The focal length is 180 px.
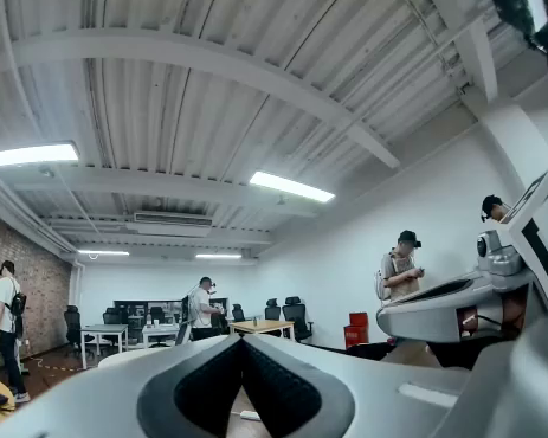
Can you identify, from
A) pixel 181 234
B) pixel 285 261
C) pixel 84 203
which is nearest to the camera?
pixel 84 203

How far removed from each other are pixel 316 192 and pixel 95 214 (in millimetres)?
3756

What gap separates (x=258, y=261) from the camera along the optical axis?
18.181ft

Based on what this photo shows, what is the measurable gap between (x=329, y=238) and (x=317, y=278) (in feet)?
2.861

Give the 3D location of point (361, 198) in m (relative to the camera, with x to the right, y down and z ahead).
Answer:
(1.506, -0.379, 3.042)

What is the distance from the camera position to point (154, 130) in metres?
1.619

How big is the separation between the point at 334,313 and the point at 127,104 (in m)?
4.293

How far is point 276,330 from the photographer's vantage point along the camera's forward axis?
3244 mm

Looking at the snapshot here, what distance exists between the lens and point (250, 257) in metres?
5.481

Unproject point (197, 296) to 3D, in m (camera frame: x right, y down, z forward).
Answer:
(-1.099, 1.115, 2.255)

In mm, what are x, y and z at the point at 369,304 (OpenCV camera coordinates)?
(1611, 1329, 2601)

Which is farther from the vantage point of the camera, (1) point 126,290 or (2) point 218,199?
(1) point 126,290

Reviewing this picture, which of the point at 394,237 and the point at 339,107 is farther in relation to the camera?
the point at 394,237

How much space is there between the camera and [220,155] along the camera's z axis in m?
2.238

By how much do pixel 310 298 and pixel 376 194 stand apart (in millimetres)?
2416

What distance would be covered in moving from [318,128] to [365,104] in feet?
1.923

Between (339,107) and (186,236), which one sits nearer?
(339,107)

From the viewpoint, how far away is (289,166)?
2.655 metres

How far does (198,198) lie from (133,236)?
203.6 cm

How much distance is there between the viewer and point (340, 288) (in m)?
3.116

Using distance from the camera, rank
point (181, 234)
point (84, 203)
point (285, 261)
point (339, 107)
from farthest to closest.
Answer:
point (285, 261), point (181, 234), point (84, 203), point (339, 107)

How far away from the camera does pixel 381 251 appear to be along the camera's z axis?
263.8 centimetres

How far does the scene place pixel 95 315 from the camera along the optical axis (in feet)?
9.483
